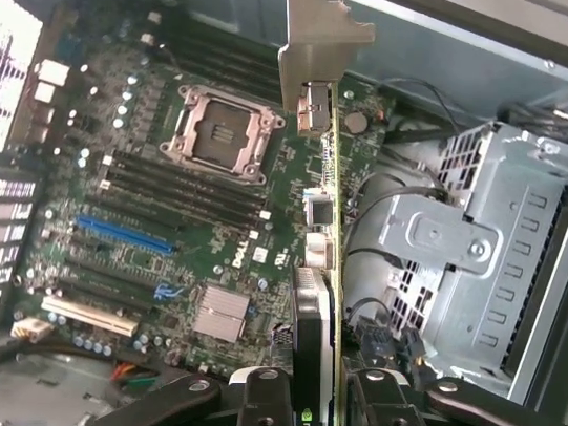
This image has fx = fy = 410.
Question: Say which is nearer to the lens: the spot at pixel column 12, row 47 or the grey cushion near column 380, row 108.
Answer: no grey cushion in this image

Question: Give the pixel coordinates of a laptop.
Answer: laptop not found

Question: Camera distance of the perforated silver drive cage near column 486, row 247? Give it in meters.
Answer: 0.310m

